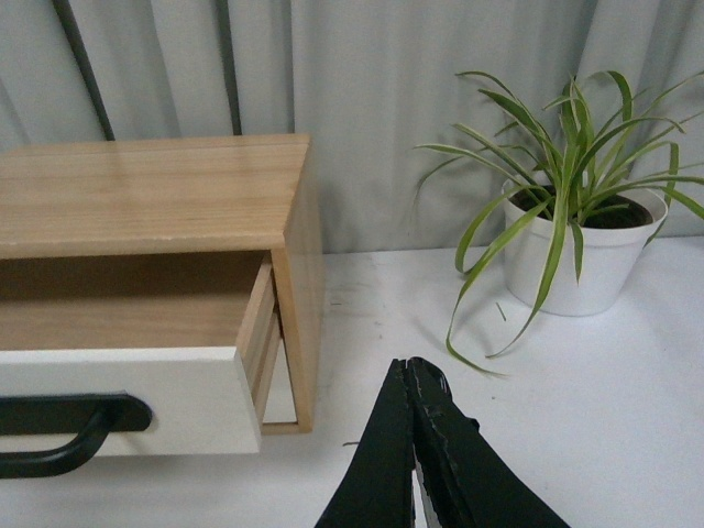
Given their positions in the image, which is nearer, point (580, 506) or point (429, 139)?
point (580, 506)

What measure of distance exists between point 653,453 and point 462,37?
0.480 metres

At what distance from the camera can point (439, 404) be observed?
81mm

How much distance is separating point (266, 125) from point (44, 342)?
351 mm

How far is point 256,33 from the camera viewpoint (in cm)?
49.1

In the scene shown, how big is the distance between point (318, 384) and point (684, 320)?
45.5cm

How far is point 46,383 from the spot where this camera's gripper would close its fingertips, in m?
0.206

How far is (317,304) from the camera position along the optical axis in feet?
1.634

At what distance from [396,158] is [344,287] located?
192 millimetres

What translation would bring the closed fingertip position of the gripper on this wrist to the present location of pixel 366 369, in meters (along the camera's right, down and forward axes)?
(0.008, 0.088, 0.385)

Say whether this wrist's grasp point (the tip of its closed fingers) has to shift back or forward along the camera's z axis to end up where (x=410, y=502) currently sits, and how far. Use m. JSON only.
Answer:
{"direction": "back", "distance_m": 0.039}

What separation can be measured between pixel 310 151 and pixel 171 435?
0.347 meters

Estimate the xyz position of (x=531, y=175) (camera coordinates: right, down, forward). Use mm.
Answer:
(247, -129, 600)

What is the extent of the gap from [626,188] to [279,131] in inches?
16.05

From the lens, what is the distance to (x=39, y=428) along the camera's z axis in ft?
0.764

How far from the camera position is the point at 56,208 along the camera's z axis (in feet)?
1.153

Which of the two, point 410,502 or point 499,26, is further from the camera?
point 499,26

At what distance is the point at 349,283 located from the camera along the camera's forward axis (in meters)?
0.631

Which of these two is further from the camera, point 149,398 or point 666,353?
point 666,353

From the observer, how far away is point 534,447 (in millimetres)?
396

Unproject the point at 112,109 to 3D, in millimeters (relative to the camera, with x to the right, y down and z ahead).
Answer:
(-294, -196, 533)

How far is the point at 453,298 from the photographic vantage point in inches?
23.13

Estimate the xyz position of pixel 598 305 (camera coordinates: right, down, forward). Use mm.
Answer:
(304, 44, 536)

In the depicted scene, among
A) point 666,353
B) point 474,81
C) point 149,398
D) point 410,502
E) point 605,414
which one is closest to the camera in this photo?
point 410,502

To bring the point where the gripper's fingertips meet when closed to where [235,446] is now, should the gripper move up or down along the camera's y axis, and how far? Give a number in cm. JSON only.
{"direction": "down", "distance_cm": 7.9}

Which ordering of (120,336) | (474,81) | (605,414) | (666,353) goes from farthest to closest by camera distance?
(474,81)
(666,353)
(605,414)
(120,336)

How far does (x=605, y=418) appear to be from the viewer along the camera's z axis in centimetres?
42.0
